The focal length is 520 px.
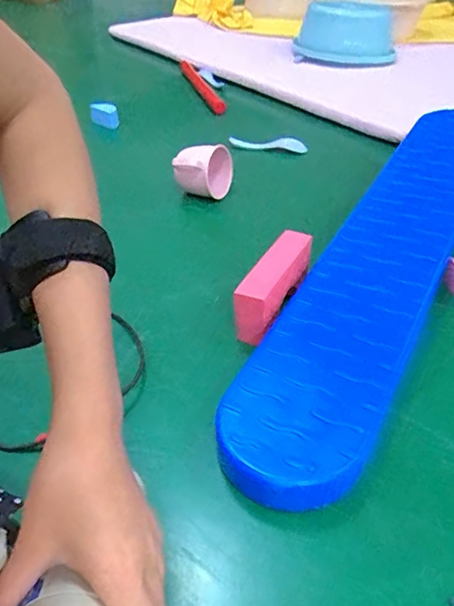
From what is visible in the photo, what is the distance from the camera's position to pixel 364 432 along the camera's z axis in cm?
43.6

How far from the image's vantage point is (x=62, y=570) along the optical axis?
262mm

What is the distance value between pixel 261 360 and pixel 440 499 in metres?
0.20

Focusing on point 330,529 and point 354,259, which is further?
point 354,259

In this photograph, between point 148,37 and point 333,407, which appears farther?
point 148,37

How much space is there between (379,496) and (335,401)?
0.287 feet

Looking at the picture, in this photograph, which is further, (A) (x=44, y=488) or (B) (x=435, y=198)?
(B) (x=435, y=198)

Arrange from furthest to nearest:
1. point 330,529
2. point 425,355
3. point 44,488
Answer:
point 425,355, point 330,529, point 44,488

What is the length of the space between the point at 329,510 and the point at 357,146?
0.89 meters

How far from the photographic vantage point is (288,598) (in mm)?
373

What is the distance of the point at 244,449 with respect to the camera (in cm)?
42.7

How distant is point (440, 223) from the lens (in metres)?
0.67

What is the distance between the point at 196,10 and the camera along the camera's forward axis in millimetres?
1829

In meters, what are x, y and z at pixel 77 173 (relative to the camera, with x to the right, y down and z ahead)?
(-0.084, -0.072, 0.297)

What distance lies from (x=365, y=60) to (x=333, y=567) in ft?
4.47

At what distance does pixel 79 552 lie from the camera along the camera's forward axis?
0.25m

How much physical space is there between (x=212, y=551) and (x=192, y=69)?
1278 mm

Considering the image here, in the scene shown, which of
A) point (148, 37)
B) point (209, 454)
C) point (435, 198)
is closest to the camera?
point (209, 454)

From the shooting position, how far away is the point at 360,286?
59.6 centimetres

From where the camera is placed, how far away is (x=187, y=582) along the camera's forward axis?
1.253 ft

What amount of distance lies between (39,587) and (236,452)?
7.83 inches

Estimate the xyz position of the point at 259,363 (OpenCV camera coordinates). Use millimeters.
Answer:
(32, 59, 504)

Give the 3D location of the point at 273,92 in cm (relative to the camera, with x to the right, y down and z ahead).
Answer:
(11.7, -52.1, 132.1)
